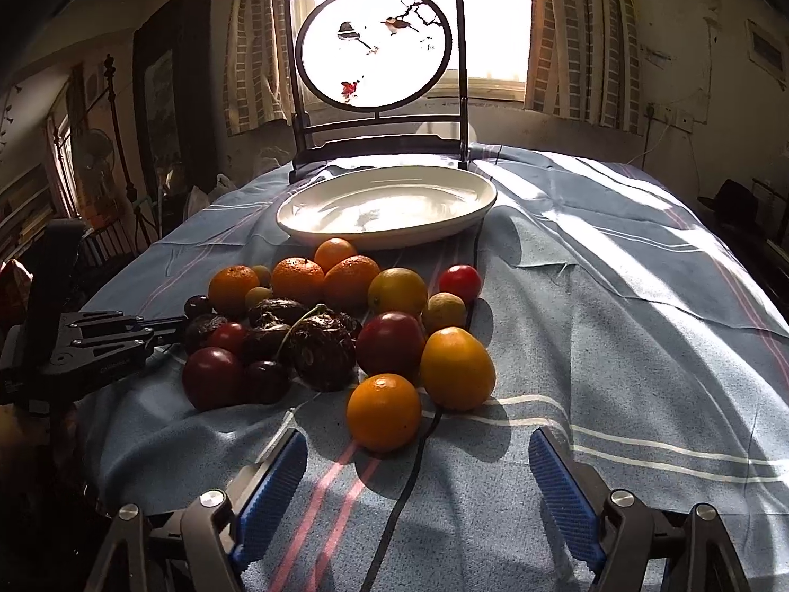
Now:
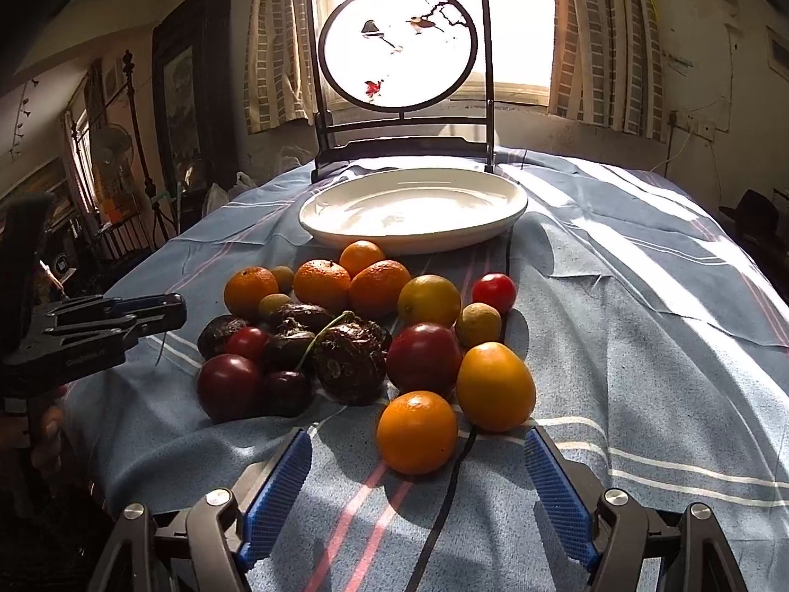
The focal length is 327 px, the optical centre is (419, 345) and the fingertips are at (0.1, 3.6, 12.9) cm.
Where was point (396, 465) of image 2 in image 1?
[364, 442]
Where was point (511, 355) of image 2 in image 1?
[470, 338]
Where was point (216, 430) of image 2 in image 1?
[201, 417]
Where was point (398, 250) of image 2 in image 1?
[370, 246]
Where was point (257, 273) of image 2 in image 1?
[242, 271]
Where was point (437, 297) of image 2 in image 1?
[403, 287]
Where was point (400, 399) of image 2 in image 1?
[367, 381]
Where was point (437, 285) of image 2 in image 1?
[403, 277]
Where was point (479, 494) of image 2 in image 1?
[441, 467]
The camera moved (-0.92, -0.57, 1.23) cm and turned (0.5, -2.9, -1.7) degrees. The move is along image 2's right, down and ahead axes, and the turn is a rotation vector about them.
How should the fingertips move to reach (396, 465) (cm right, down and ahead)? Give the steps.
Same point in image 1: (364, 442)
Lens distortion: too large to triangulate
Estimated depth ≈ 12.8 cm
Right of the camera ≈ -1.0 cm
Down from the camera ≈ 4.9 cm
Offset = (right, down, depth) − fingertips = (-1.0, 4.9, 12.8) − (0.1, 3.6, 12.9) = (-1.1, 1.3, -0.1) cm
Is that point where the fingertips would close? maybe
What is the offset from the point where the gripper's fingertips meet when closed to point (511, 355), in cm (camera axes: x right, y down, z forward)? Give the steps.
Same point in image 1: (470, 338)
Lens distortion: too large to triangulate
Estimated depth ≈ 14.5 cm
Right of the camera = (x − centre x) × depth ÷ focal length = (511 − 419) × 14.5 ÷ 327 = 4.1 cm
Down from the camera = (y − centre y) × depth ÷ focal length = (355 − 345) × 14.5 ÷ 327 = 0.4 cm
Offset = (right, down, depth) − fingertips = (4.1, 0.4, 14.5) − (0.1, 3.6, 12.9) = (4.0, -3.2, 1.6) cm
Is that point where the fingertips would close? no
